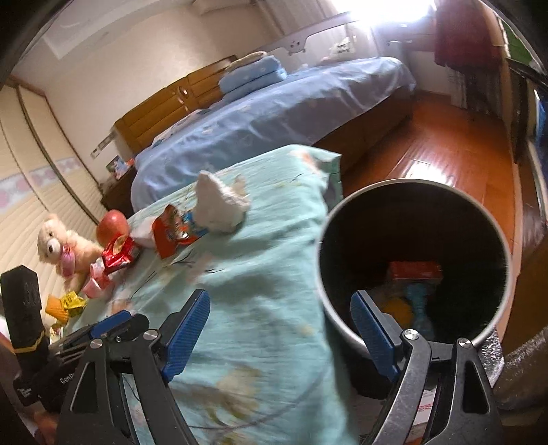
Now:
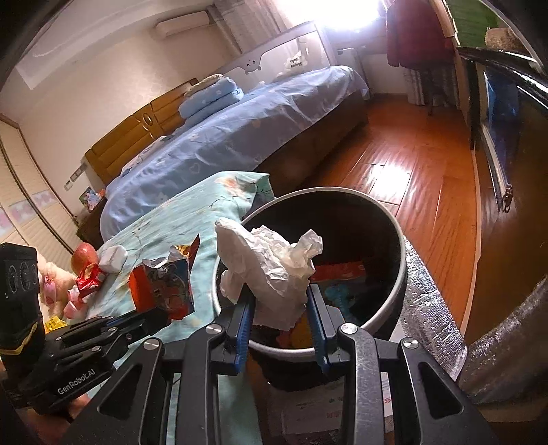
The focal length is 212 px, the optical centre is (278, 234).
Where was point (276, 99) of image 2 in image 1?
[331, 81]
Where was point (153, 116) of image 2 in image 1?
[190, 89]
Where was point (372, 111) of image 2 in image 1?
[416, 108]
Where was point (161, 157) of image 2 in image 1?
[208, 126]
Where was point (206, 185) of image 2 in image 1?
[277, 157]
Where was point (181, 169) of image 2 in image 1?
[231, 139]
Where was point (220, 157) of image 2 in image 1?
[273, 132]
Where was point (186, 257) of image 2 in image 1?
moved
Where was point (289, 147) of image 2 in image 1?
[341, 132]
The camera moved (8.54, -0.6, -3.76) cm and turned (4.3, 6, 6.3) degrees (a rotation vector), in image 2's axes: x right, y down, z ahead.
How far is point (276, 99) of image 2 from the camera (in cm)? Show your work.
Same point in image 1: (331, 81)
Lens distortion: too large to triangulate
Depth by eye ≈ 79.9 cm
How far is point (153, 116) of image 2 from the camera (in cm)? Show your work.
Same point in image 1: (190, 89)
Lens distortion: too large to triangulate
Depth by eye ≈ 195.0 cm
